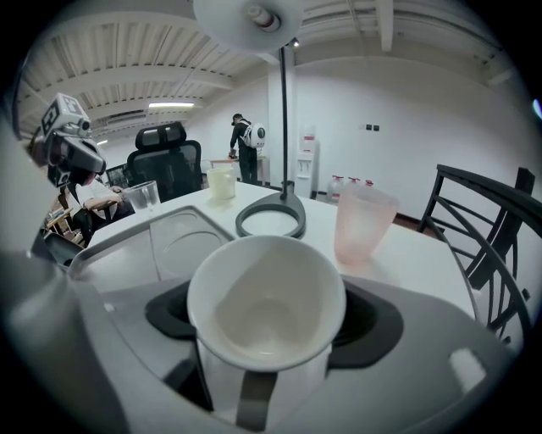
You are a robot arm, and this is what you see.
Give me the range from the camera to the pink cup at (x=363, y=222). Report lengths in cm.
13
What's the camera's distance to the spot at (x=280, y=169), in cm?
257
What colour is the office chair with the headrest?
The office chair is black.
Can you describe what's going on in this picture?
A gripper holds a white cup over a table with other cups, a tray and a lamp, while people are in the room behind it.
For this image, determine the depth of the spot at (x=181, y=270). Report lengths in cm.
14
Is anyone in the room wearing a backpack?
Yes, someone is.
Camera distance of the spot at (x=253, y=117), in cm?
260
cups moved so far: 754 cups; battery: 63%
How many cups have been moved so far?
754 cups
